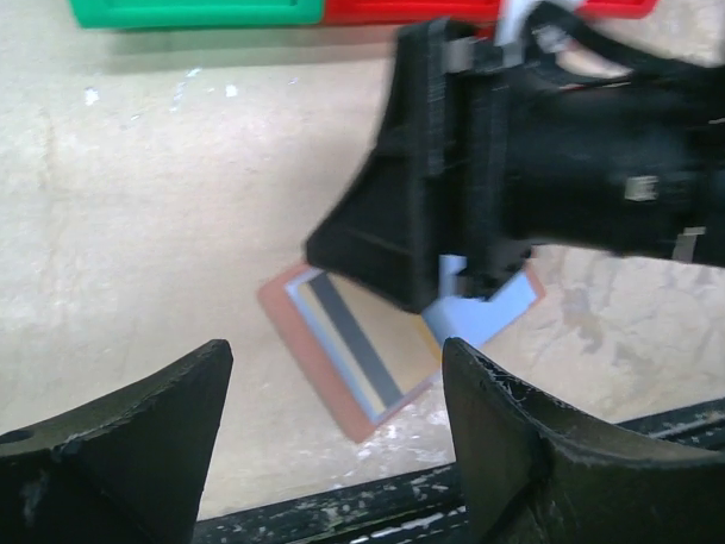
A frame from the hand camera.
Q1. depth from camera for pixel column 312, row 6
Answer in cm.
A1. About 24.1 cm from the camera.

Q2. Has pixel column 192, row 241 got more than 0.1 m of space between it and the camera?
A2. yes

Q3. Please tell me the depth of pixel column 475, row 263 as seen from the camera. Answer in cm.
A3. Pixel column 475, row 263 sits about 16.6 cm away.

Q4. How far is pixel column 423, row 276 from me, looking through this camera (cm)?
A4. Its depth is about 17.3 cm.

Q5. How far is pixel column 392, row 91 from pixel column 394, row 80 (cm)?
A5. Straight line: 0.4 cm.

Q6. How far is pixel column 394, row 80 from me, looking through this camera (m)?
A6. 0.155 m from the camera.

